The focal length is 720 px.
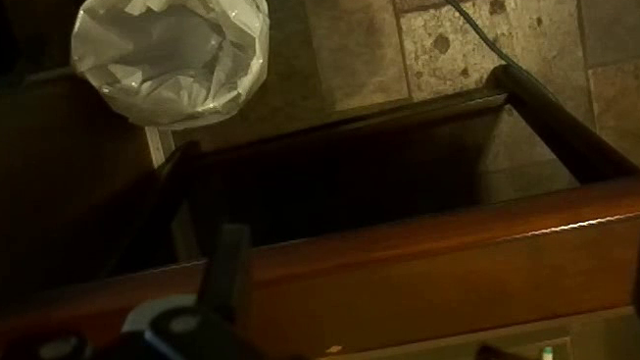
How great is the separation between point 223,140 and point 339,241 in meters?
0.74

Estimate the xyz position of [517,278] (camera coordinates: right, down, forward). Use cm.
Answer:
(14.5, 7.2, 53.0)

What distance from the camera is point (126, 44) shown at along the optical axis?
97.6cm

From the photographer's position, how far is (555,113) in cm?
95.5

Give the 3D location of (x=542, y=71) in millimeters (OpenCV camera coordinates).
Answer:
(375, -184, 1214)

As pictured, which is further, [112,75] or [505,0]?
[505,0]

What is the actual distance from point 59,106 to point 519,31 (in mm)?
741

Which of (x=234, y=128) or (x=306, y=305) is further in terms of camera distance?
(x=234, y=128)

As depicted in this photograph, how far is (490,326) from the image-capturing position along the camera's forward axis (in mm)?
543

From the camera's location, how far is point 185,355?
0.353 feet

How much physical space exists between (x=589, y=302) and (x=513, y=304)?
55 mm

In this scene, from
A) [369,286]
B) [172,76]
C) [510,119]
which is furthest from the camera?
[510,119]

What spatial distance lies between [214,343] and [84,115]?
3.043 ft

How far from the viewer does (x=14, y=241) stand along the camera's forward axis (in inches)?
29.30

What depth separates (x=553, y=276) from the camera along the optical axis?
528mm

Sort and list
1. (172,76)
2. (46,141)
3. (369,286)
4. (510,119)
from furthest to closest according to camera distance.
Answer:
(510,119), (172,76), (46,141), (369,286)

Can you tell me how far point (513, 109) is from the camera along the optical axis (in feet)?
3.84

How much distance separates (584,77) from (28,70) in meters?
0.90

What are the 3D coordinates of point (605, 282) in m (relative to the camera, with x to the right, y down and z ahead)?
(0.207, 0.074, 0.526)

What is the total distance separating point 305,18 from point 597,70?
0.50 meters

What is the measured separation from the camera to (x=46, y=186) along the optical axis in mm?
844

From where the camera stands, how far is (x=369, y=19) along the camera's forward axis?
1.20 meters
